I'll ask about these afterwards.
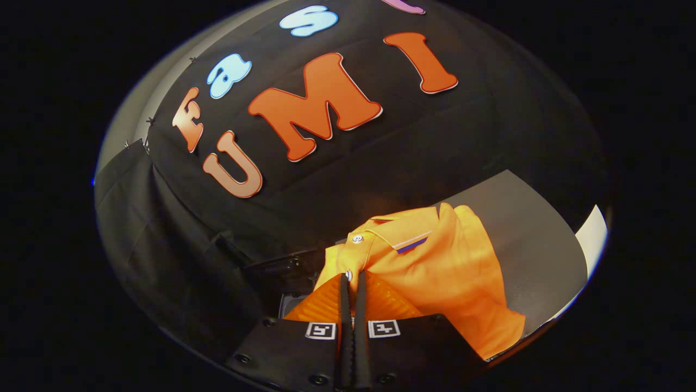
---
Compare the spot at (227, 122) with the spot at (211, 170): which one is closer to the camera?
spot at (227, 122)

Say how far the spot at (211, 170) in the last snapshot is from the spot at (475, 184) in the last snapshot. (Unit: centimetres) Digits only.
135.4

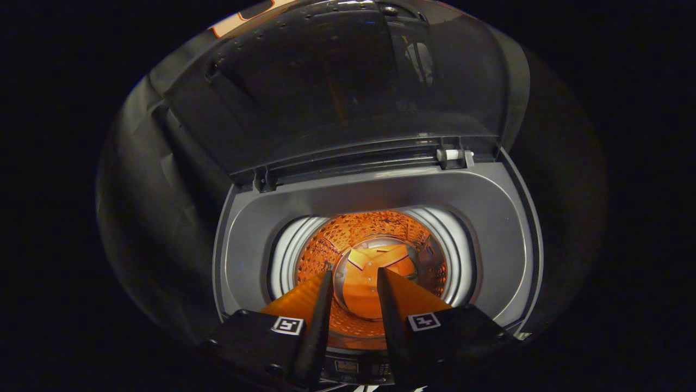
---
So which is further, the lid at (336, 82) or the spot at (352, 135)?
spot at (352, 135)

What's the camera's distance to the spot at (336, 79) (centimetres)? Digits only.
13.8

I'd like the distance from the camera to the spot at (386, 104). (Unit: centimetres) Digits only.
15.8

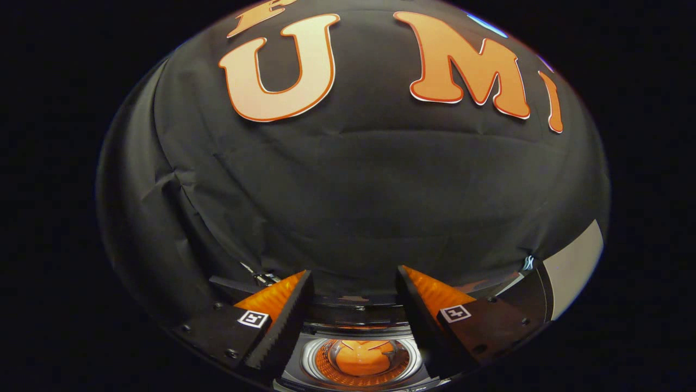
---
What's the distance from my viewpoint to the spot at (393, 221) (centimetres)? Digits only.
53.0

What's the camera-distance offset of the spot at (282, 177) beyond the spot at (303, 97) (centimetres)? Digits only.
14.1

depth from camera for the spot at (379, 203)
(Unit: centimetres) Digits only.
49.8

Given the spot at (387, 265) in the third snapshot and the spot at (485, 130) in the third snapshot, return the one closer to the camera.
spot at (485, 130) in the third snapshot

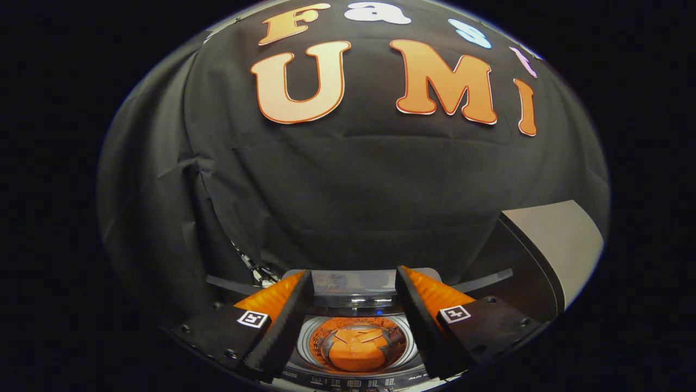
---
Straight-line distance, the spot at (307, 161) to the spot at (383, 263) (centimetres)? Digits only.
62.1

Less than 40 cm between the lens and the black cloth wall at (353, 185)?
No

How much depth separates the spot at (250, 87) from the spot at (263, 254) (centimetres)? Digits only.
26.6

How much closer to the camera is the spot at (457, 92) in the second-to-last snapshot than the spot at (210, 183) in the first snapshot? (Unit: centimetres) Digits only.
44.0

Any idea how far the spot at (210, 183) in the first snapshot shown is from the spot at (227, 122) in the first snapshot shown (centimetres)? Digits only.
41.0

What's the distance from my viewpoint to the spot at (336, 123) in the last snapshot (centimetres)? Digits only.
49.9

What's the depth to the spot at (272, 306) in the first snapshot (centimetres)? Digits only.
81.6

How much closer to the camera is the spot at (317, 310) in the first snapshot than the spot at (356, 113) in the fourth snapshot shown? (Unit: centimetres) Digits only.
39.3

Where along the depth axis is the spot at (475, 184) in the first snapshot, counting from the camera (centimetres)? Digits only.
71.7

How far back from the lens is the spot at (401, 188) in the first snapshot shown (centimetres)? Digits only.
73.4

